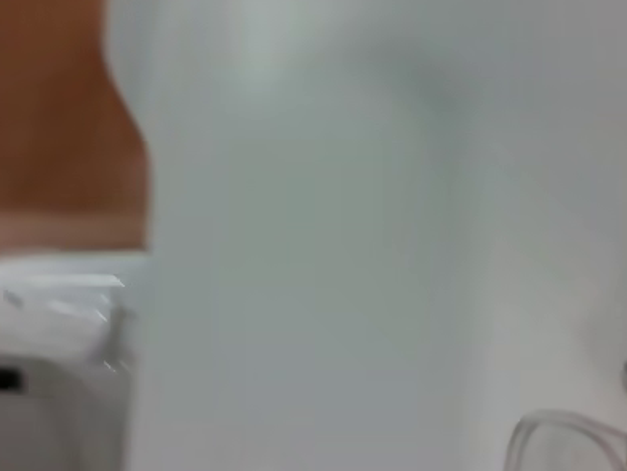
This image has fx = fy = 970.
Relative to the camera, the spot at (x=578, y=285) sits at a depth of 32.2 centimeters.
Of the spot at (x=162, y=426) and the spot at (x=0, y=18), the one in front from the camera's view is the spot at (x=162, y=426).
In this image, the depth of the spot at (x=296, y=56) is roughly 35.7 centimeters.
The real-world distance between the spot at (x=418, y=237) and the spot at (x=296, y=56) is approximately 8.2 centimeters.
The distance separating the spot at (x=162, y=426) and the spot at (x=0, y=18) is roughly 101.6 centimeters.
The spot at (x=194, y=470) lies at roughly 33.9 centimeters from the camera.
